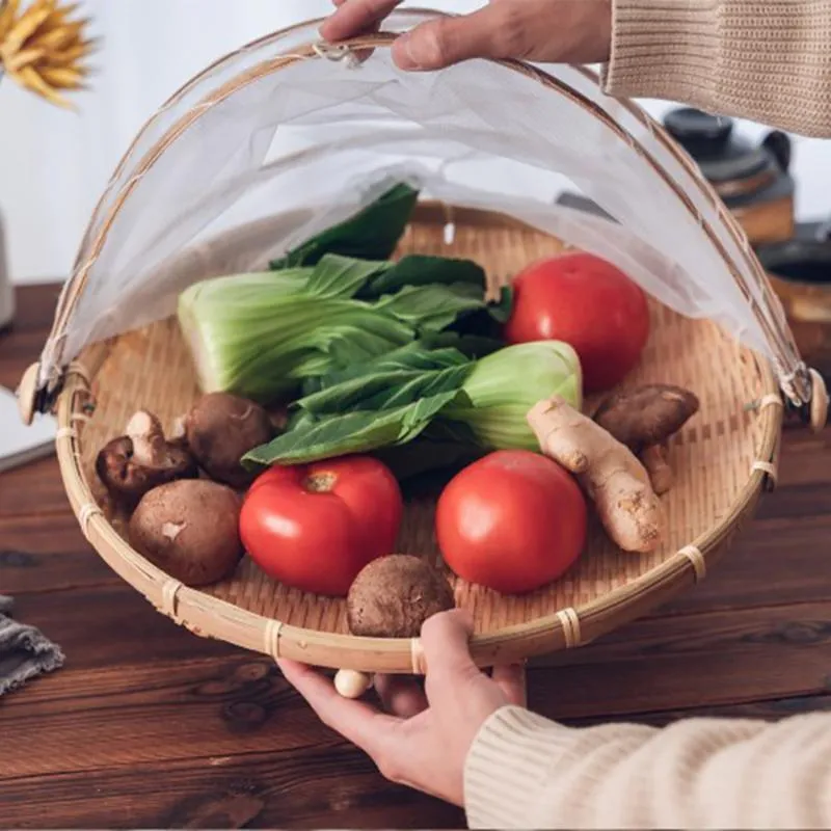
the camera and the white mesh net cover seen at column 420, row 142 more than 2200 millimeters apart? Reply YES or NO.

NO

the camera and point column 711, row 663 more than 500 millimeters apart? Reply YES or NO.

YES

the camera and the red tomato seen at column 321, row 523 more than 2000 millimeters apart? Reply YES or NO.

NO

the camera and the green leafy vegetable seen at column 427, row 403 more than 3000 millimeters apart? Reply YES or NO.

NO

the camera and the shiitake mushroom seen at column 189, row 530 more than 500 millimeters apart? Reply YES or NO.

YES

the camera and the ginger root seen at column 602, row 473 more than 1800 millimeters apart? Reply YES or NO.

NO

